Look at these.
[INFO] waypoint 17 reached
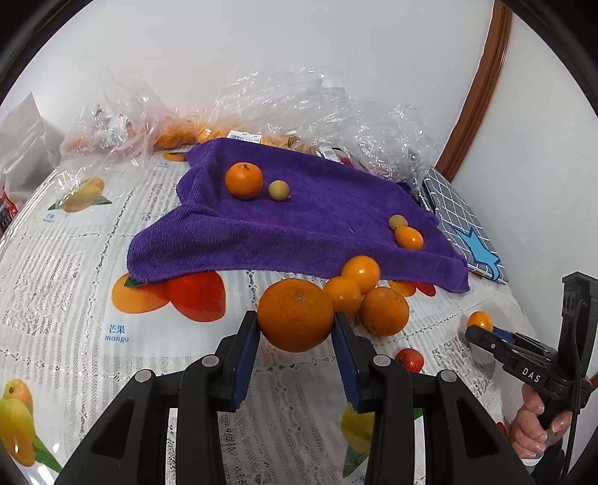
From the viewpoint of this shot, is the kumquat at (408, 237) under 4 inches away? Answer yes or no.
no

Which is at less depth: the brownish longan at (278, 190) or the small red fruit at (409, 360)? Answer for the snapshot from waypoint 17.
small red fruit

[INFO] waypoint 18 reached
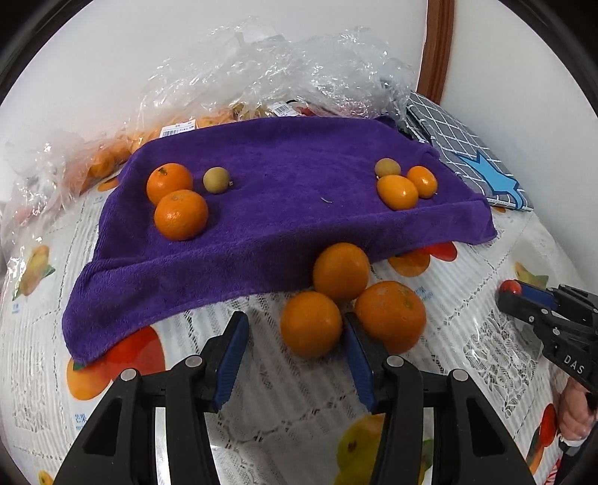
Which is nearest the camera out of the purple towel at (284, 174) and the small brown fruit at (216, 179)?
small brown fruit

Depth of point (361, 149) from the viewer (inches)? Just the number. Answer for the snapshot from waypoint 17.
16.1

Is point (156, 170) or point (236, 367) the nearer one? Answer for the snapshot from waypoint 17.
point (236, 367)

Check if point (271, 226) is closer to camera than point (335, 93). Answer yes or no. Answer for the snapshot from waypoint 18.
yes

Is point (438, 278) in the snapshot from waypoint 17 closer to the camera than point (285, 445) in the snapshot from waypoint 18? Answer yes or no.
no

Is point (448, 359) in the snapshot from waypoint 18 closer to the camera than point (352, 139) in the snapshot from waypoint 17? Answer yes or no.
yes

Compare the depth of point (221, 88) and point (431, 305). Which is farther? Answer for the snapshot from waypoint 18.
point (221, 88)

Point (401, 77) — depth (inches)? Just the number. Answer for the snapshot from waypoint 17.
15.6

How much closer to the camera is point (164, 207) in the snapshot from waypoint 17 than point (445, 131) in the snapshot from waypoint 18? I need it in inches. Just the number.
4.4

